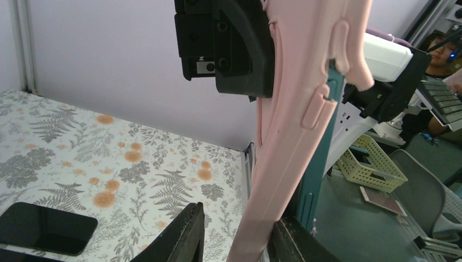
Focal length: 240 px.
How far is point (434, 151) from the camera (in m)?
3.524
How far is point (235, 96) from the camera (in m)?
0.757
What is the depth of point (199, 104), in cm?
76.9
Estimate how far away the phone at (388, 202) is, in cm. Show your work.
Physical size ≈ 16.8 cm
Opposite edges: (361, 192), (404, 209)
Apparent size = √((404 − 361)² + (209 − 192)²) = 46 px
Distance = focal length × physical size / apparent size = 240 × 16.8 / 46 = 87.7 cm
